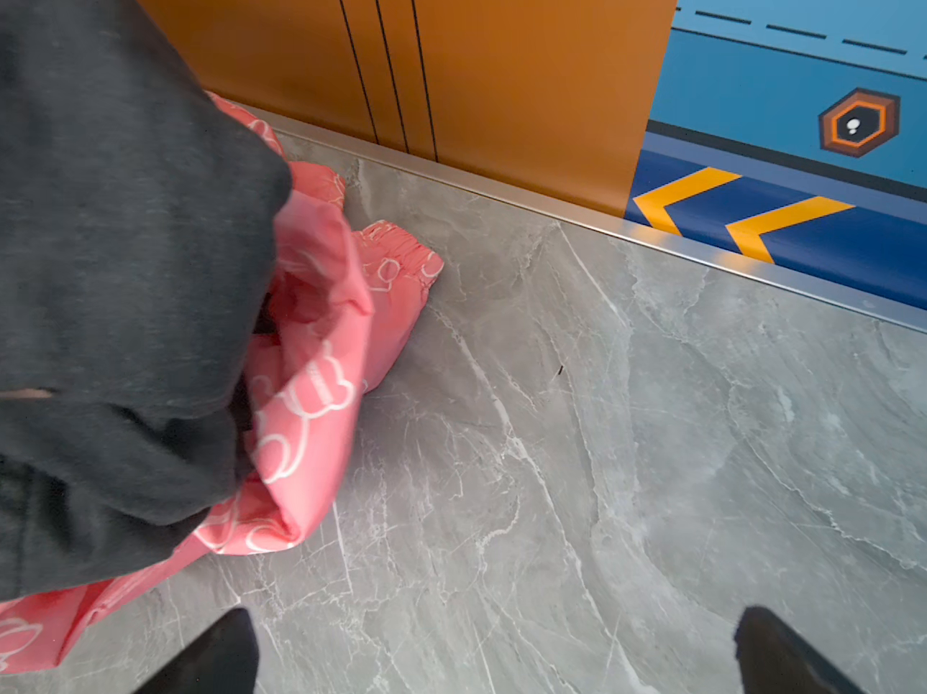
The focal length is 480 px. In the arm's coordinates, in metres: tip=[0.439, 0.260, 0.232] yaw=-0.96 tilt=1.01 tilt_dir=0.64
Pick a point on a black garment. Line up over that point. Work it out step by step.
Black garment: at (49, 200)
Going straight down, the gripper lands at: (509, 655)
Gap right in the image ~ -0.114 m
Gap up in the image ~ 0.092 m
Image right, in the arm's axes = (cos(yaw), sin(yaw)) = (cos(-0.96), sin(-0.96)) = (0.574, -0.819)
Image up, in the arm's axes = (-sin(yaw), cos(yaw)) = (0.819, 0.574)
Move = gap right * image right + gap up * image up = -0.114 * (0.574, -0.819) + 0.092 * (0.819, 0.574) = (0.010, 0.146) m
Goal = tip + move = (0.439, 0.260) + (0.010, 0.146) = (0.449, 0.406) m
Length of the move = sqrt(0.010**2 + 0.146**2) = 0.146 m
Lined up to begin with (within 0.02 m)? 0.146 >= 0.02, so no
